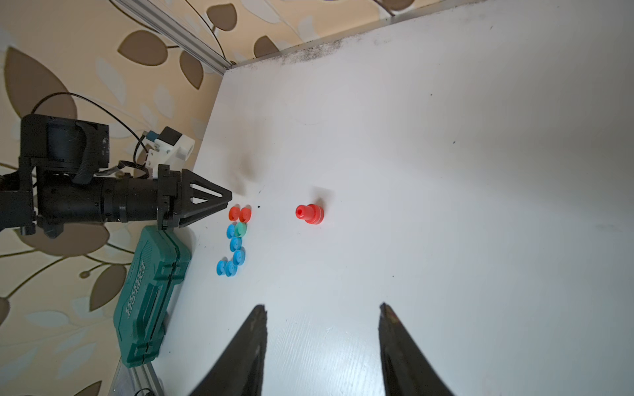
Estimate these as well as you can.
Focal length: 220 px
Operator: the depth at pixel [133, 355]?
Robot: approximately 471 mm
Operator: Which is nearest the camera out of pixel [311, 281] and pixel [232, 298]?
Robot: pixel [311, 281]
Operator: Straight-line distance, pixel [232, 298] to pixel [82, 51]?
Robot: approximately 568 mm
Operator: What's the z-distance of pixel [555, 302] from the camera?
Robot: approximately 170 mm
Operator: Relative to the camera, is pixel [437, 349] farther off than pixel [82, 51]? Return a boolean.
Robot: false
